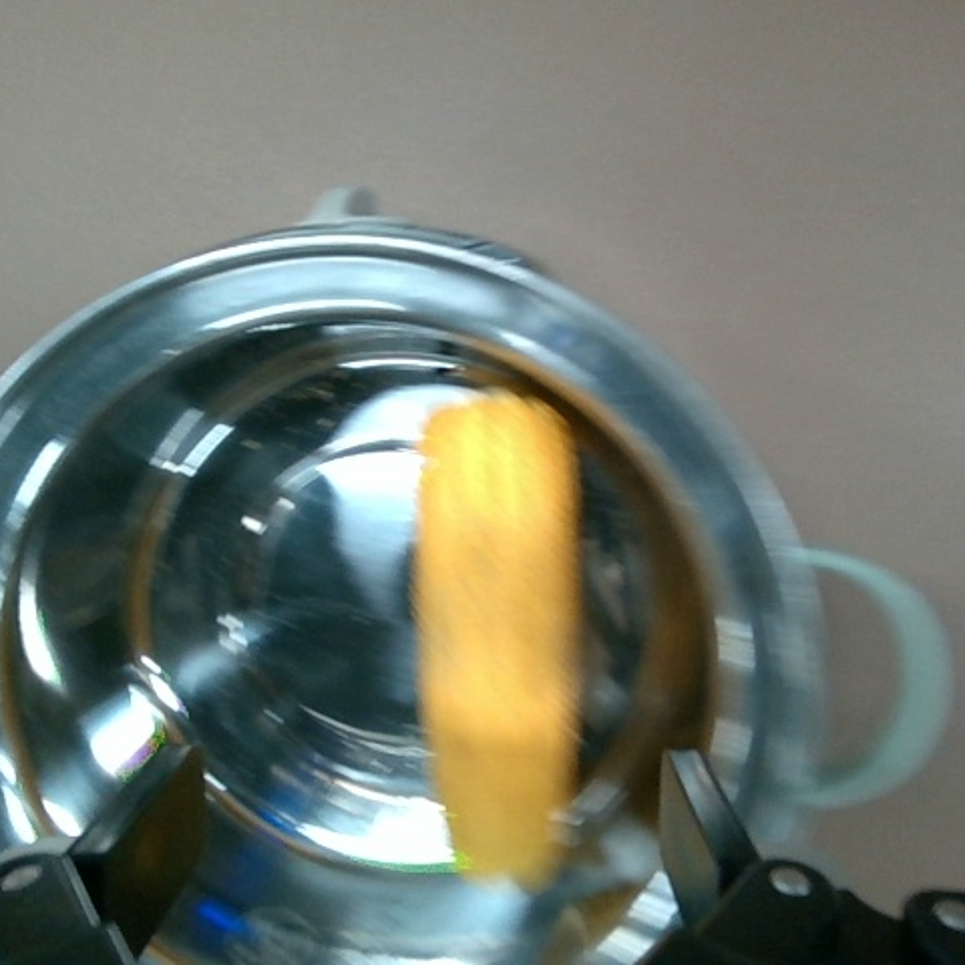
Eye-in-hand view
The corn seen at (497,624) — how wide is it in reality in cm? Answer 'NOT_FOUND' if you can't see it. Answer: 4.5
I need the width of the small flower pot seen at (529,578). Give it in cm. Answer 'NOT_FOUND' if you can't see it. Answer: NOT_FOUND
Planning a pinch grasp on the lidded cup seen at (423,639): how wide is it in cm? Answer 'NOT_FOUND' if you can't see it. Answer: NOT_FOUND
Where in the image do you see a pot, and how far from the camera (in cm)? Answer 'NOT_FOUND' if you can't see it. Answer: (25,525), 20.8 cm
